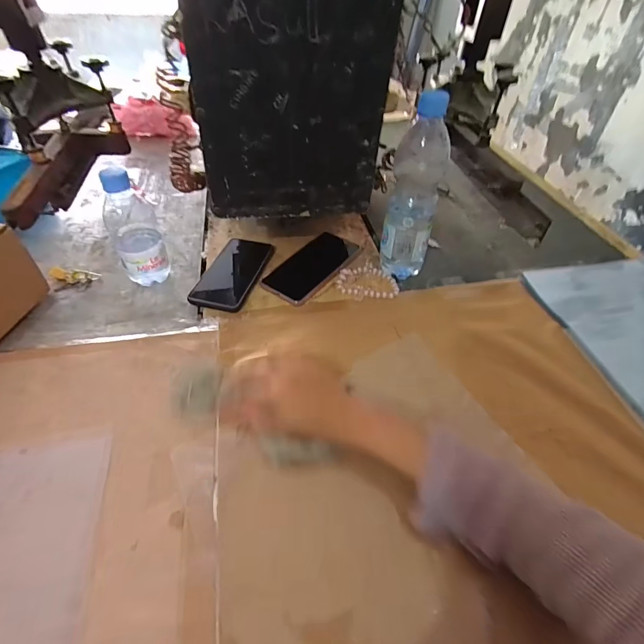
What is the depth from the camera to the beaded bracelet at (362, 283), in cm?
53.1
